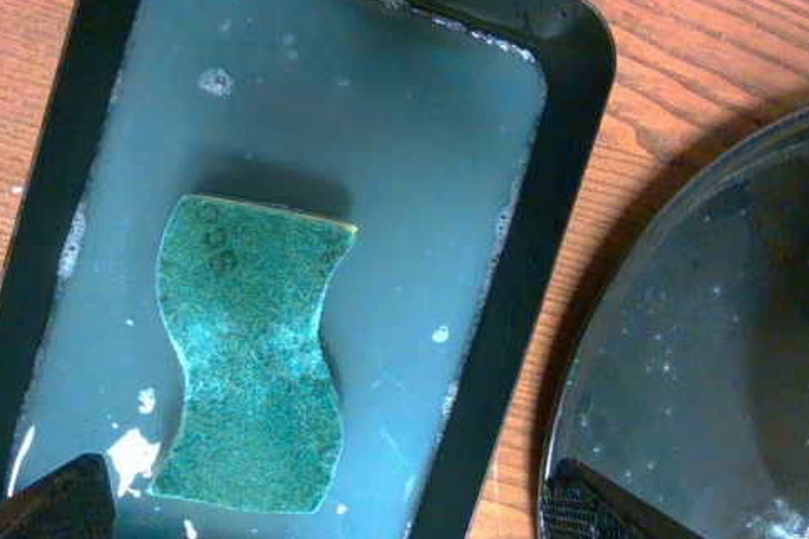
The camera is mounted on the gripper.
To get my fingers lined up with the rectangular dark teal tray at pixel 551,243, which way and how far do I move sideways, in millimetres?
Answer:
Roughly 91 millimetres right.
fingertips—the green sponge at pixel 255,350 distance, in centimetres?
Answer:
11.2 centimetres in a straight line.
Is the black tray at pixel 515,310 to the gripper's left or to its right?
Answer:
Right for the black tray at pixel 515,310.
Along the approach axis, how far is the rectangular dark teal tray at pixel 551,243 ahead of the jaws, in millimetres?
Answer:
137 millimetres along the approach axis.
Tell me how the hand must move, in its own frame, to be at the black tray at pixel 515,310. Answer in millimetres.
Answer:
It's 79 millimetres right, 35 millimetres down and 133 millimetres forward in the gripper's frame.
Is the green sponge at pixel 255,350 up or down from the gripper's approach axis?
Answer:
Move down.
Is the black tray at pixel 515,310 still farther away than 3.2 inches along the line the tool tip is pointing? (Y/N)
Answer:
Y
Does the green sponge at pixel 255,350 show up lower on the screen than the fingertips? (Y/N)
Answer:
N.
